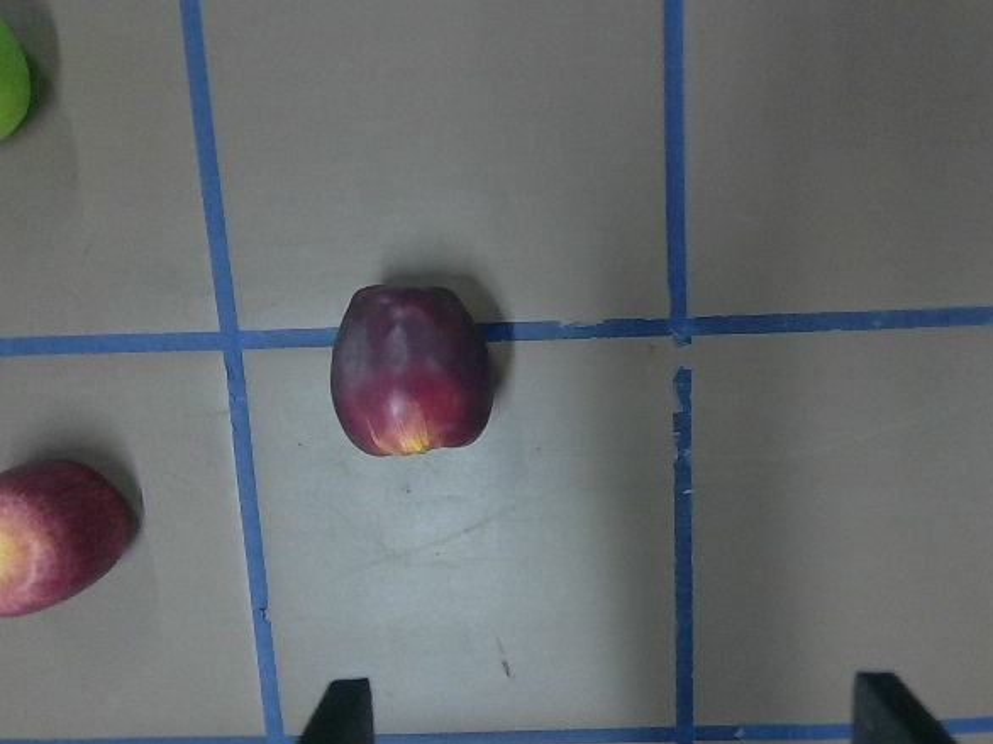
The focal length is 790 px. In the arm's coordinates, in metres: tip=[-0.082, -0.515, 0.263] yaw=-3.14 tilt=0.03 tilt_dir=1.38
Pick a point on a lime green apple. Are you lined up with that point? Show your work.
Lime green apple: at (12, 60)
Spot straight below the gripper: (576, 443)
Error right in the image ≈ -0.265 m
Error up in the image ≈ 0.196 m
Image right, in the arm's axes = (cos(yaw), sin(yaw)) = (cos(-3.14), sin(-3.14)) = (-1.000, -0.002)
Image up, in the arm's axes = (-sin(yaw), cos(yaw)) = (0.002, -1.000)
Move = error right · image right + error up · image up = -0.265 · (-1.000, -0.002) + 0.196 · (0.002, -1.000) = (0.265, -0.195) m
Goal = tip + move = (-0.082, -0.515) + (0.265, -0.195) = (0.183, -0.710) m
Length of the move = √(0.265² + (-0.195)²) = 0.329 m
Lined up (within 0.02 m)? 0.329 ≥ 0.02, so no
